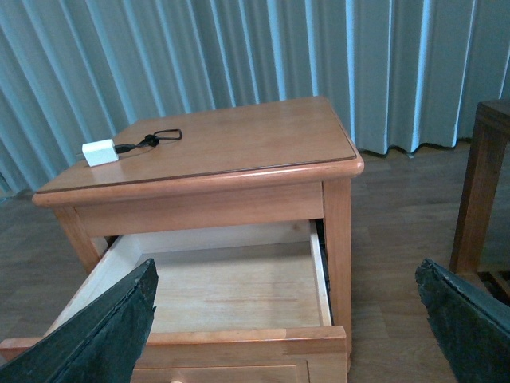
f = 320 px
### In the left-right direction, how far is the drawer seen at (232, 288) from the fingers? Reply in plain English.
The lateral offset of the drawer seen at (232, 288) from the gripper fingertips is 4.7 cm left.

